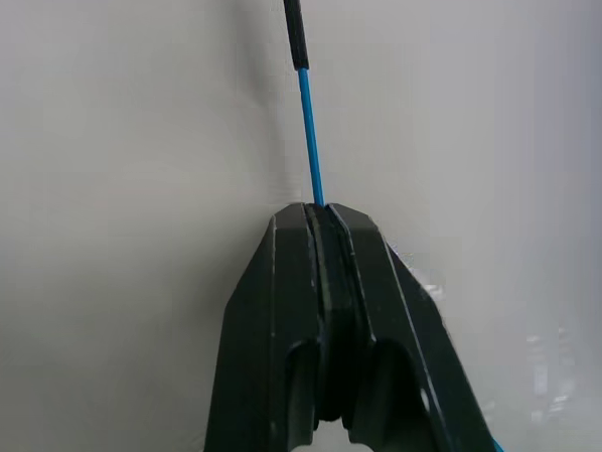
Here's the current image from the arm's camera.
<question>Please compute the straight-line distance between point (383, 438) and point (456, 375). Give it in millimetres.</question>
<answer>16</answer>
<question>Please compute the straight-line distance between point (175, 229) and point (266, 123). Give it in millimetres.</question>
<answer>34</answer>
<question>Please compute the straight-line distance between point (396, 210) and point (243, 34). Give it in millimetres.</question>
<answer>60</answer>
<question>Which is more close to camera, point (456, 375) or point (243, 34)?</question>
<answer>point (456, 375)</answer>
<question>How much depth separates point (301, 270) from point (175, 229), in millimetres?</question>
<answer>27</answer>
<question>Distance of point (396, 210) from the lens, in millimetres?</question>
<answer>102</answer>
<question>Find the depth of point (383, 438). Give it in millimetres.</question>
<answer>62</answer>
